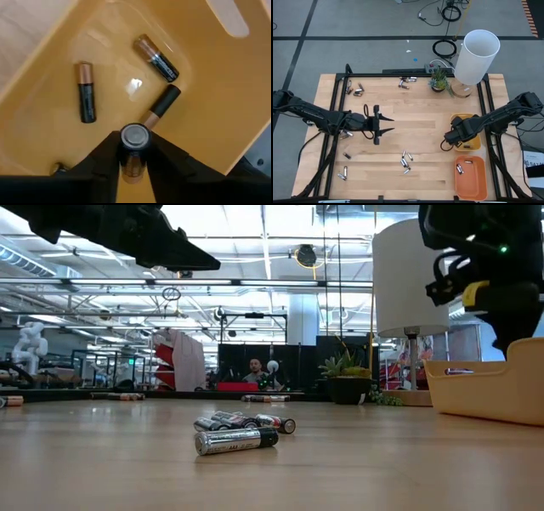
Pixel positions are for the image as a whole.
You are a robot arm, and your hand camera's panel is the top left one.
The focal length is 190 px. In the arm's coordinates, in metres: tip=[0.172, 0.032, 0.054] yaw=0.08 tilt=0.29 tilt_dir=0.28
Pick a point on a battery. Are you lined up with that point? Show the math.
Battery: at (135, 144)
Spot straight below the gripper: (107, 104)
Gap right in the picture ≈ -0.009 m, ignoring height (the point only appears right of the landing spot because of the viewpoint)
Gap up in the picture ≈ 0.010 m, ignoring height (the point only appears below the landing spot because of the viewpoint)
Picture right, in the arm's axes = (cos(yaw), sin(yaw)) = (cos(0.08), sin(0.08)) = (0.997, 0.080)
Picture up, in the arm's axes = (-sin(yaw), cos(yaw)) = (-0.080, 0.997)
Move = gap right × picture right + gap up × picture up = -0.009 × (0.997, 0.080) + 0.010 × (-0.080, 0.997) = (-0.010, 0.009) m
Target = tip + move = (0.172, 0.032) + (-0.010, 0.009) = (0.162, 0.041) m
Length of the move = √((-0.010)² + 0.009²) = 0.013 m
Lined up (within 0.02 m)? 0.013 < 0.02, so yes
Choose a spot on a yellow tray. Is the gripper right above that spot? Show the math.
Yellow tray: at (229, 98)
Spot straight below the gripper: (107, 104)
Gap right in the picture ≈ 0.083 m
Gap up in the picture ≈ 0.013 m
Picture right, in the arm's axes = (cos(yaw), sin(yaw)) = (cos(0.08), sin(0.08)) = (0.997, 0.080)
Picture up, in the arm's axes = (-sin(yaw), cos(yaw)) = (-0.080, 0.997)
Move = gap right × picture right + gap up × picture up = 0.083 × (0.997, 0.080) + 0.013 × (-0.080, 0.997) = (0.082, 0.020) m
Target = tip + move = (0.172, 0.032) + (0.082, 0.020) = (0.254, 0.052) m
Length of the move = √(0.082² + 0.020²) = 0.084 m
Lined up (within 0.02 m)? 0.084 ≥ 0.02, so no
